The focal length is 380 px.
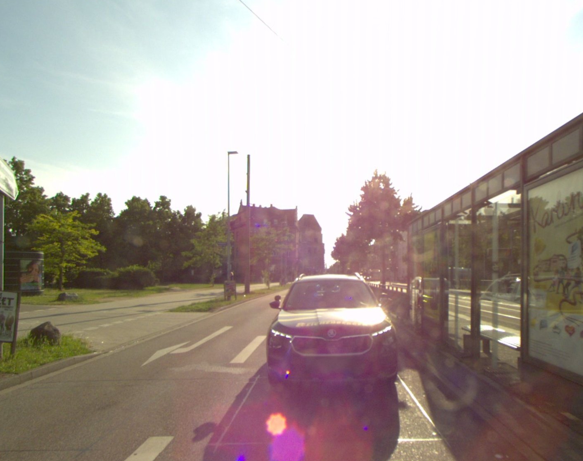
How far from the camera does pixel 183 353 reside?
823 centimetres

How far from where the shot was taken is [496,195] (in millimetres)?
4445

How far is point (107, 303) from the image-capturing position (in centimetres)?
1941

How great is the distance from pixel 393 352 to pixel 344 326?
0.70 meters

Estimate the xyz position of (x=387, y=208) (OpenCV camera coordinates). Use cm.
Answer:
(421, -88, 1607)

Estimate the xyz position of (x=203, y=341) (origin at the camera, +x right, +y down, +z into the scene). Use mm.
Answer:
(-2215, 2896, 9630)

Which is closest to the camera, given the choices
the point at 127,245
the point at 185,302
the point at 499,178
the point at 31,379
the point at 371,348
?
the point at 371,348

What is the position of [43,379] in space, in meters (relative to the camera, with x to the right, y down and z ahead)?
(-3.98, 2.43, 6.22)

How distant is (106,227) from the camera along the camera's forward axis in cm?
5004

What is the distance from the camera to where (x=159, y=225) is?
59865 millimetres

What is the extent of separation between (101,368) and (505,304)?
20710 mm

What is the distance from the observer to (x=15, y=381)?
5.98 metres

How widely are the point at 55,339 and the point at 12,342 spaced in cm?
147

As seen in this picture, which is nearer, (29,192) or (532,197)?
(532,197)

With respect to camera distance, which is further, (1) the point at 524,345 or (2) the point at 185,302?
(2) the point at 185,302

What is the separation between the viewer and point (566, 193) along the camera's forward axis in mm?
3085

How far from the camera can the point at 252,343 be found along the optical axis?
9.02 m

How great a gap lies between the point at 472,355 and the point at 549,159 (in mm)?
2870

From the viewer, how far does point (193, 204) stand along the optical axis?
64310 mm

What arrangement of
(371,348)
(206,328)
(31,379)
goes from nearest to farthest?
(371,348)
(31,379)
(206,328)

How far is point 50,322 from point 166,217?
46.6 m

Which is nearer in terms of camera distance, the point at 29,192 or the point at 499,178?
the point at 499,178

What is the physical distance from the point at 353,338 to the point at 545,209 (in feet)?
8.01
